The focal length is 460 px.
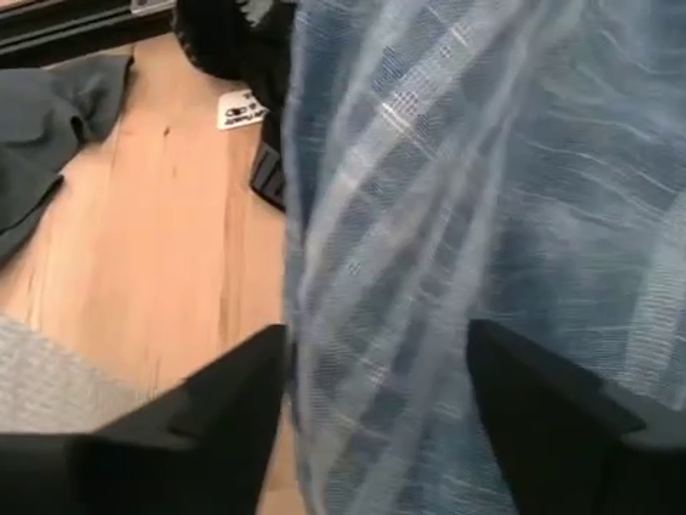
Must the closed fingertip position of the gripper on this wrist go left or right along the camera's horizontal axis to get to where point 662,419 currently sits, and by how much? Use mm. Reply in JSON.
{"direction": "right", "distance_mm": 32}

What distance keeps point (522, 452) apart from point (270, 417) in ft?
0.148

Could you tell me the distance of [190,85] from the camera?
34.6 centimetres

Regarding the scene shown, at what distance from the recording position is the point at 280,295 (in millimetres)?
249

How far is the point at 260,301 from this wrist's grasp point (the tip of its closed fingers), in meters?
0.151

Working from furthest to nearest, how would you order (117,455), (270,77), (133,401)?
(270,77), (133,401), (117,455)

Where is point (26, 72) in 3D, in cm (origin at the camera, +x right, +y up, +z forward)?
(-25.1, 14.6, 36.2)

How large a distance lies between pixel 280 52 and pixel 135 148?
0.411 ft

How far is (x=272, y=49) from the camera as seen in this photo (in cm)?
29.8

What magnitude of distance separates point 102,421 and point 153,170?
18.2cm

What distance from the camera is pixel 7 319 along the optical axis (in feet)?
0.501

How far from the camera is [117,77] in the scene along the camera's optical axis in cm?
35.7

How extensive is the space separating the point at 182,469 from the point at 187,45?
0.337 m

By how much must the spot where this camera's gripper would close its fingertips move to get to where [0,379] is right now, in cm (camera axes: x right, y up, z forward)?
(-11.6, -1.8, 3.2)

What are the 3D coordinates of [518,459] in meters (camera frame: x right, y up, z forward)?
(0.032, -0.036, 0.083)

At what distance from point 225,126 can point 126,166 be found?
75mm

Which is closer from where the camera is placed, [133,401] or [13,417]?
[13,417]

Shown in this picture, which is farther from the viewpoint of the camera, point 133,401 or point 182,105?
point 182,105

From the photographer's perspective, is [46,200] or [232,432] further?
[46,200]

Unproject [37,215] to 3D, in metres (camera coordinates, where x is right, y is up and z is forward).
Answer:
(-0.209, 0.029, 0.314)

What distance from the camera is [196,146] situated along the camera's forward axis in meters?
0.316

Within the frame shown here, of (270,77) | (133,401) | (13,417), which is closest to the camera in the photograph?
(13,417)

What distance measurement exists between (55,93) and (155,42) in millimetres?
89

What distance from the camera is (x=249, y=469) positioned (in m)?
0.071

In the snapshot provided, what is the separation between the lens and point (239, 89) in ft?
1.091

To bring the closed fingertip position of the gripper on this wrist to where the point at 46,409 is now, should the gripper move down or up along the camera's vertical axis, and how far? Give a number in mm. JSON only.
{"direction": "down", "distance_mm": 32}

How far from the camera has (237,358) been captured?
0.082m
